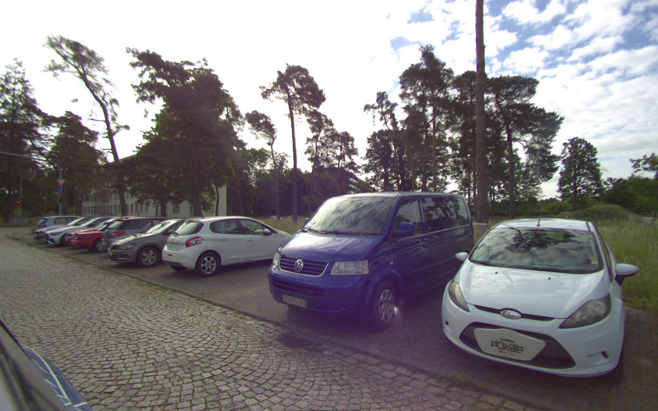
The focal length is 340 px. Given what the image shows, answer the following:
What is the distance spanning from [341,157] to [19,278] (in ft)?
195

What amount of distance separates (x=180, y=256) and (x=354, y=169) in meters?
55.2

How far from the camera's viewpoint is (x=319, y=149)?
70.6m

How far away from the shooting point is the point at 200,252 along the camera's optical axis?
838 cm

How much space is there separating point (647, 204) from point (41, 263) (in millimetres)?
109242

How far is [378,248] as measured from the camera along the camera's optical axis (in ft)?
14.8

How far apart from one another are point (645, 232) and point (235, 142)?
2753 centimetres

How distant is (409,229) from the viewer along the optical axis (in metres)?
4.80

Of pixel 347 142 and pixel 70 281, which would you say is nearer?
pixel 70 281

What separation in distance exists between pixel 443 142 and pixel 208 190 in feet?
90.3

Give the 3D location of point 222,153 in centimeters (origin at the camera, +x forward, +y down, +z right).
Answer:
(2675, -384, -790)

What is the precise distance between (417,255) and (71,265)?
1206 centimetres

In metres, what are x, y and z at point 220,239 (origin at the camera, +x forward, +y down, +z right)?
(8.81, 0.88, -2.66)

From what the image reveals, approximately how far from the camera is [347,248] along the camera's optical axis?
14.8 ft

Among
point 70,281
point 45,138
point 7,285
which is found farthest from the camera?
point 45,138

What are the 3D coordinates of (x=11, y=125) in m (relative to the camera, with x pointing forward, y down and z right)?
(48.66, -10.89, -44.47)

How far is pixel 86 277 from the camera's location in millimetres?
8975

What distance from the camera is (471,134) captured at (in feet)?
144

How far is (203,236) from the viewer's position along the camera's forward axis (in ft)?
28.1

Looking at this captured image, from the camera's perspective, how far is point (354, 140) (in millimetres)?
66704

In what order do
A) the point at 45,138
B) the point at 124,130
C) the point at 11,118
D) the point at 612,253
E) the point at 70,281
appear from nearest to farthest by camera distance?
the point at 612,253
the point at 70,281
the point at 124,130
the point at 11,118
the point at 45,138

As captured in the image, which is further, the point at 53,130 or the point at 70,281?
the point at 53,130
